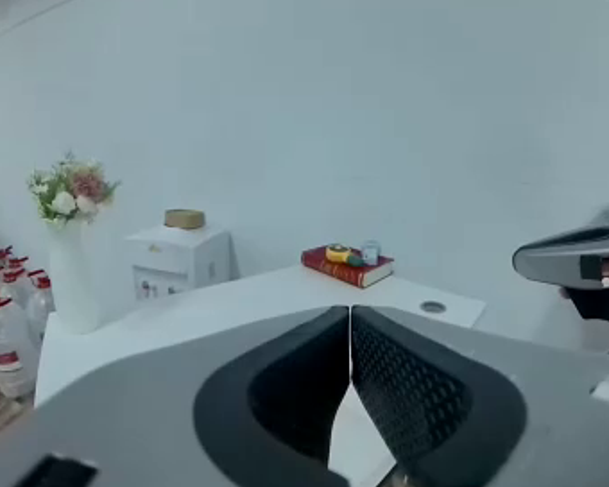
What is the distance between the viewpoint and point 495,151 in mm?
903

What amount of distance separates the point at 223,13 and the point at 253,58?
0.307 metres

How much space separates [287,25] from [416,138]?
0.757m

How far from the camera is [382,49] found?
88.1cm

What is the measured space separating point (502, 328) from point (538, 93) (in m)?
1.127

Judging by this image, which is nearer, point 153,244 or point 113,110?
point 153,244

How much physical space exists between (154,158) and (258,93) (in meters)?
0.604

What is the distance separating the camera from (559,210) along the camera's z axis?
906mm

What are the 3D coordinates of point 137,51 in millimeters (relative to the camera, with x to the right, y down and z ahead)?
(-926, -920, 1096)

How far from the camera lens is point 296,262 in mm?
1203

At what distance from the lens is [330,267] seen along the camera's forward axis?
2.976 ft

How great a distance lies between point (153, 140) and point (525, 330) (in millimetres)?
2040

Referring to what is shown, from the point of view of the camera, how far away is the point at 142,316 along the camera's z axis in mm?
646

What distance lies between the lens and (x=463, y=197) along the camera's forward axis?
98.7 cm

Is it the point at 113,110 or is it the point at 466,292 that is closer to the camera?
the point at 466,292

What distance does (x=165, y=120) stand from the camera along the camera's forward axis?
45.52 inches

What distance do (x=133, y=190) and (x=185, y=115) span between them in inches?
18.78

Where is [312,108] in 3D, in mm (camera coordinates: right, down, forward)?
(20, -546, 1009)

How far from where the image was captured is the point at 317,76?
96.7cm

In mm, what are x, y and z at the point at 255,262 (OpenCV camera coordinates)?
(-218, 86, 1243)
